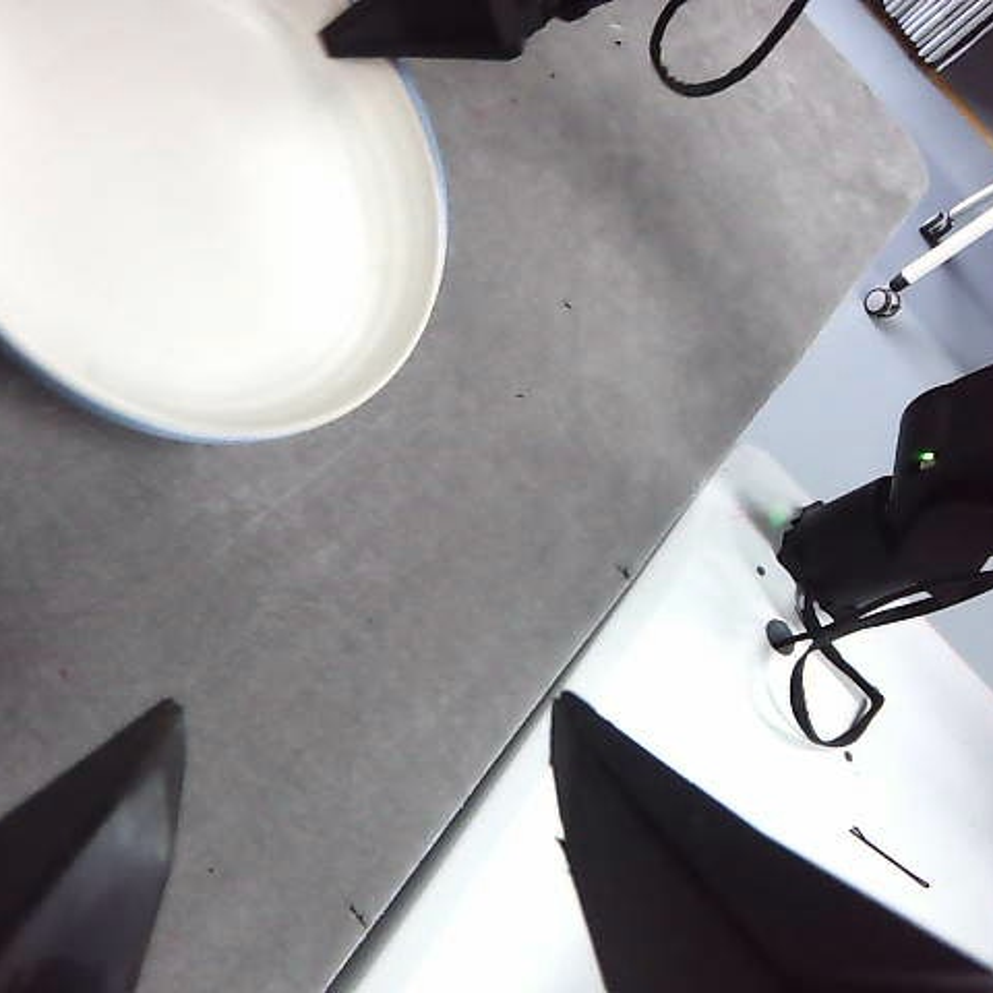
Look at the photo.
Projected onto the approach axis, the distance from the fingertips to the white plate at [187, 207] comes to 296 millimetres.
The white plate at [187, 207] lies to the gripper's left.
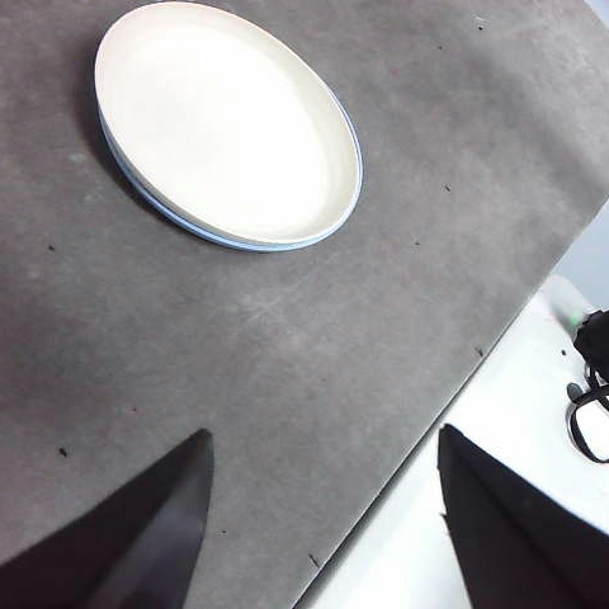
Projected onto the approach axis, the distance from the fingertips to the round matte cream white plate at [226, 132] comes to 355 millimetres.
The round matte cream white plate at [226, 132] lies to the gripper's left.
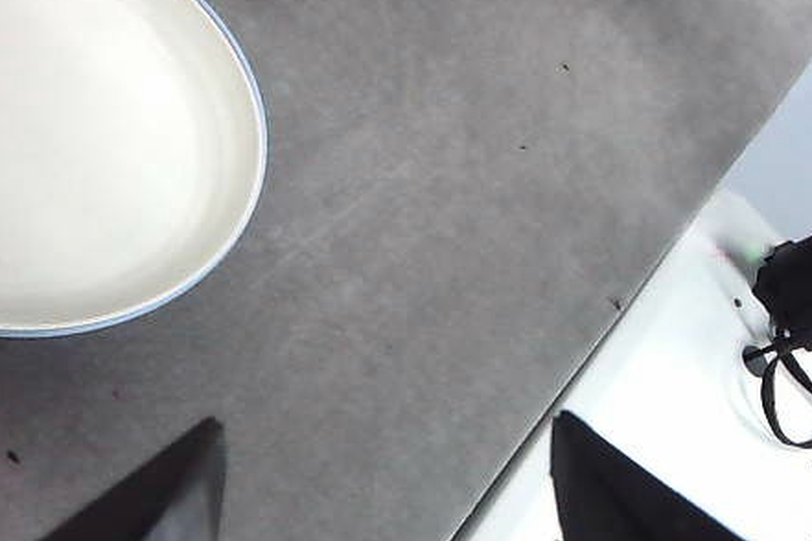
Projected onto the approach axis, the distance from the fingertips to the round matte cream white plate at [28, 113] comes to 244 millimetres.
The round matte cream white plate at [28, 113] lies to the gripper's left.
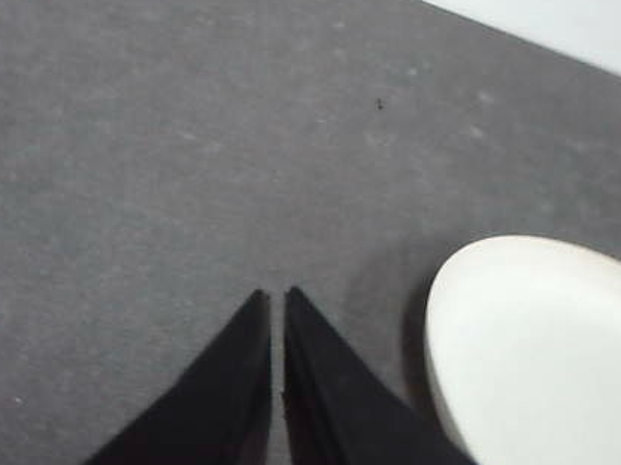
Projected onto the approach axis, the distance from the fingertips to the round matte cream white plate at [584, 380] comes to 151 millimetres.
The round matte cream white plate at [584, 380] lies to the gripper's right.
